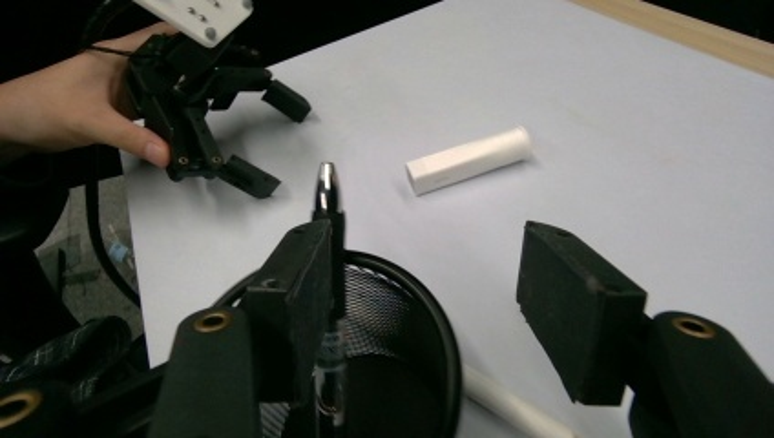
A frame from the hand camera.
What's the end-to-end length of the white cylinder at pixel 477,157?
3.5 in
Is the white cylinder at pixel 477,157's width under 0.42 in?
no
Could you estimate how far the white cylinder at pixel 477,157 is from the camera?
11.0 in
